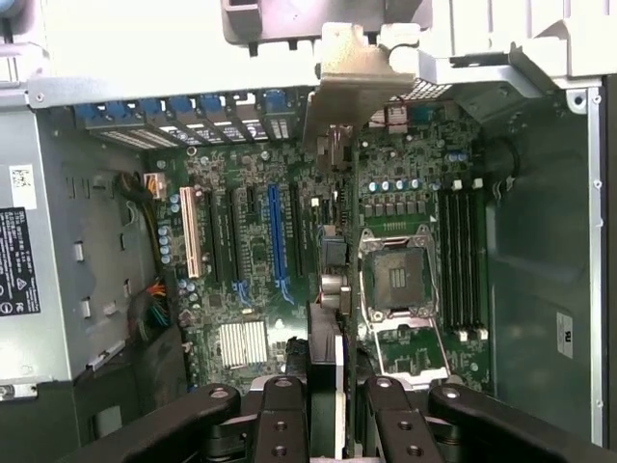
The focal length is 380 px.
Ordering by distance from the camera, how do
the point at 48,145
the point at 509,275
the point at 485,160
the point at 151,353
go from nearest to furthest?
the point at 48,145 → the point at 151,353 → the point at 509,275 → the point at 485,160

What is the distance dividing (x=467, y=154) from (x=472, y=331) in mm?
173

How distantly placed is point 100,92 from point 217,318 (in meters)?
0.231

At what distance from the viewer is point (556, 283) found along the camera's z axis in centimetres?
26.7

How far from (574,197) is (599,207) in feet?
0.055

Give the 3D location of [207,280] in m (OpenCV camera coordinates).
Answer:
(-0.098, 0.043, 0.371)

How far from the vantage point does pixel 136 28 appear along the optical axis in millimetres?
369

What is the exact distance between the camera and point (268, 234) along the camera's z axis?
1.213 ft

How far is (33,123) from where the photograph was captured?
218 mm

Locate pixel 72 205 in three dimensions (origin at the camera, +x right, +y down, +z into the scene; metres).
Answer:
(-0.154, -0.020, 0.247)

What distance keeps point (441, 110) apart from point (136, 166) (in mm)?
289

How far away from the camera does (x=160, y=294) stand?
344 millimetres

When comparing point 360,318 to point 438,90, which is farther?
point 360,318

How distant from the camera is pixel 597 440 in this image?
239 mm

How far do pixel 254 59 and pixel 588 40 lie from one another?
7.59 inches

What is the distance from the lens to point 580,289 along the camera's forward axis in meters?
0.240

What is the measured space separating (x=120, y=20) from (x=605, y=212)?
436 millimetres

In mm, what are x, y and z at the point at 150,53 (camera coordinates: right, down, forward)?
(-155, -180, 371)

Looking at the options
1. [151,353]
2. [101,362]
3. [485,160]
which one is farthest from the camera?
[485,160]

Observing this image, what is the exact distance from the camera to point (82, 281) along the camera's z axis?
0.251 metres

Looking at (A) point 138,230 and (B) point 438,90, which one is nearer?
(B) point 438,90

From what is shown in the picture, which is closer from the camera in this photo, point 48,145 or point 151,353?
point 48,145

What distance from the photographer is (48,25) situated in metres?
0.366
